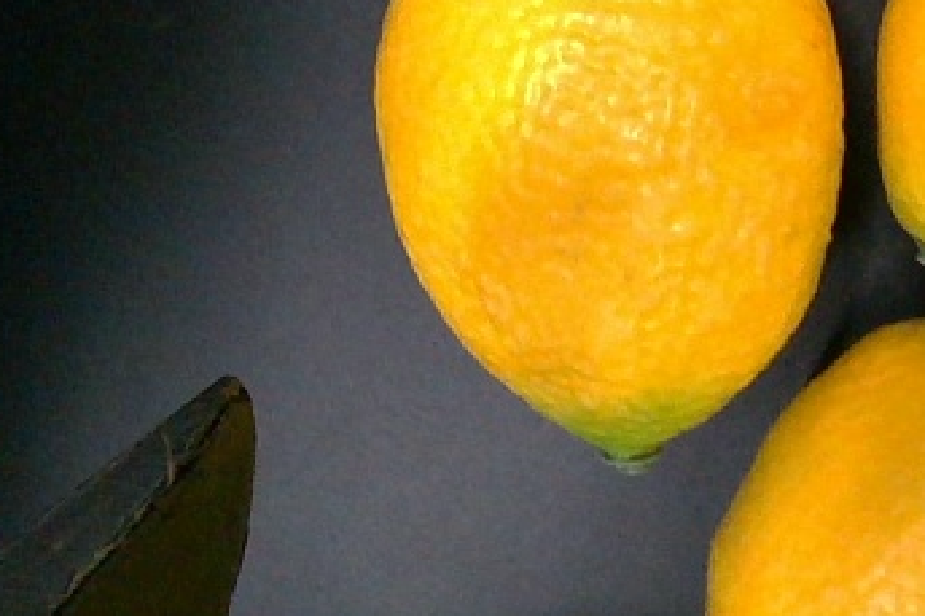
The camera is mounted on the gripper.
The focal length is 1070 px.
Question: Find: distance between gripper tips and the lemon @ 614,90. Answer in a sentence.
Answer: The straight-line distance between the gripper tips and the lemon @ 614,90 is 41 mm.

